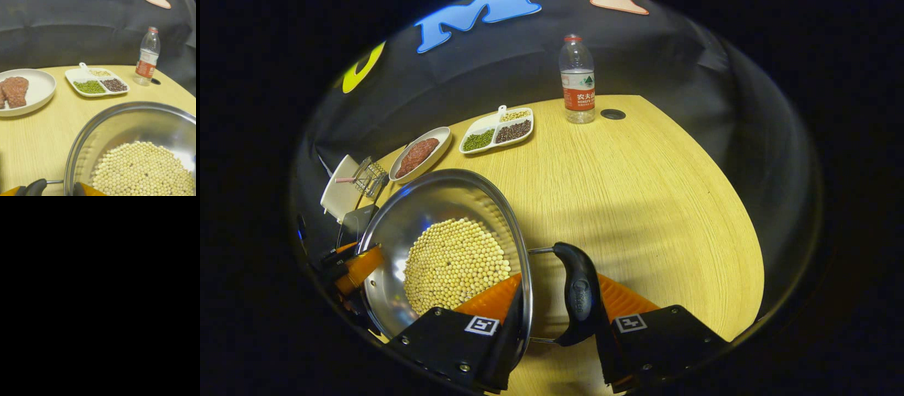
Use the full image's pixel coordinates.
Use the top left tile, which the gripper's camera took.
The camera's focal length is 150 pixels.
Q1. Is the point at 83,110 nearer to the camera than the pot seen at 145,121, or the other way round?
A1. The pot seen at 145,121.

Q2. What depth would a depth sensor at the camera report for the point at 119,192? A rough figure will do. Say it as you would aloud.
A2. Sixteen centimetres.

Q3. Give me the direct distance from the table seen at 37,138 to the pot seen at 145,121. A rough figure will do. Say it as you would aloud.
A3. Nineteen centimetres.

